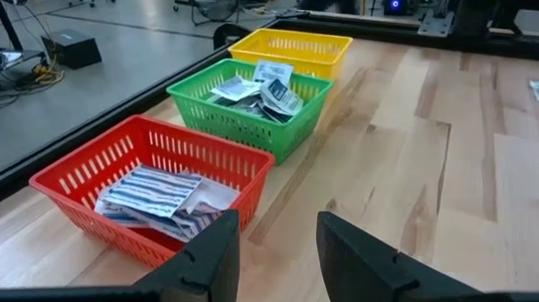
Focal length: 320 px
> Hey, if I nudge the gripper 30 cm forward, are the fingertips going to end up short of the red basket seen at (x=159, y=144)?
no
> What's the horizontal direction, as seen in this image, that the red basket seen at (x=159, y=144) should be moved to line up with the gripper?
right
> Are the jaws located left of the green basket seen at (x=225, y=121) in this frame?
no
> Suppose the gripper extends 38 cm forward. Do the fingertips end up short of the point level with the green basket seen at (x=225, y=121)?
no
